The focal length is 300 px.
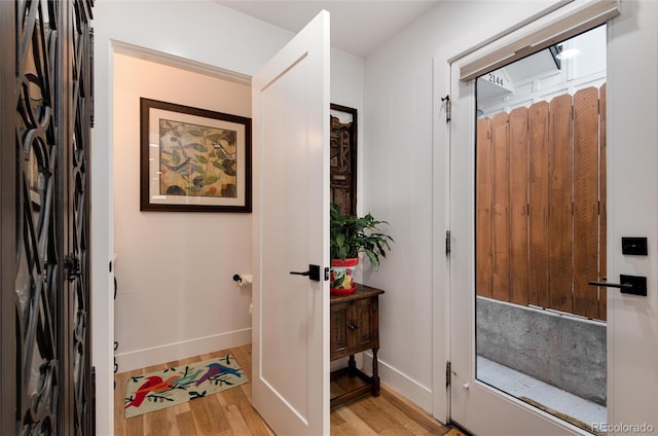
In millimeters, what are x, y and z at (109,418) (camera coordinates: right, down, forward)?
(-1144, 1042, 1580)

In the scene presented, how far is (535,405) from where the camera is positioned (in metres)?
1.45

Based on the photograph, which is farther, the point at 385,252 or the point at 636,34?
the point at 385,252

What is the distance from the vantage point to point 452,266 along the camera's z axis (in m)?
1.81

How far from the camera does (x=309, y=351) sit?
1.48 m

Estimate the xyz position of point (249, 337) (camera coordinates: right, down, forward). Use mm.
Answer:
(-763, 1147, 2902)

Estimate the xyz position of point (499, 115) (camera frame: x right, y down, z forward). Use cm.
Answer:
(92, -55, 164)

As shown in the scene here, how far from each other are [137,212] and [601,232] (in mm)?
2924

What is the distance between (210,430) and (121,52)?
2.17 m

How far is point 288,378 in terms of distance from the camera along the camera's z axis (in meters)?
1.65

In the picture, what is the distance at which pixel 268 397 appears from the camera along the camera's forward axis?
1802 millimetres

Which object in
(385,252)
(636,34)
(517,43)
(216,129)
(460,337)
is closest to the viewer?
(636,34)

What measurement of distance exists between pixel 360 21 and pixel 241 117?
1.37 metres

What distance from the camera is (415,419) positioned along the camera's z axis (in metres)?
1.86

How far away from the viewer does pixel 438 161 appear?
6.12 feet

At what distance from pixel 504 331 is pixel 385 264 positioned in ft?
2.87

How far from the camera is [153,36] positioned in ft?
5.57

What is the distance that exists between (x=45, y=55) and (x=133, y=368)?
2.56m

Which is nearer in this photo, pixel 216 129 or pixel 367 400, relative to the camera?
pixel 367 400

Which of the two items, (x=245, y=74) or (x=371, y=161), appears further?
(x=371, y=161)

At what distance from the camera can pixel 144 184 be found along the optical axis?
243 centimetres

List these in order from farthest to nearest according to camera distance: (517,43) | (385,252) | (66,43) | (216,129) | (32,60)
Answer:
(216,129) > (385,252) > (517,43) > (66,43) > (32,60)

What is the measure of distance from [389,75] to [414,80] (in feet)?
0.97
